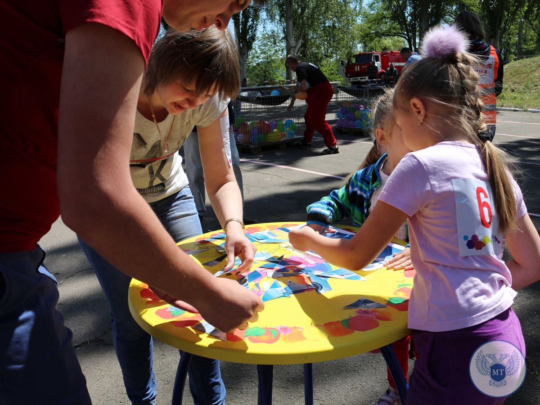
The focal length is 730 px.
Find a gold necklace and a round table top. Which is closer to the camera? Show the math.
Gold necklace: at (159, 130), depth ≈ 270.6 cm
Round table top: at (286, 315), depth ≈ 213.5 cm
Depths: 213.5 < 270.6
Closer to the camera: round table top
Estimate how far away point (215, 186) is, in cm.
282.0
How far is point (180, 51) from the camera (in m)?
2.389
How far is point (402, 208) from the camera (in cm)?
203.3
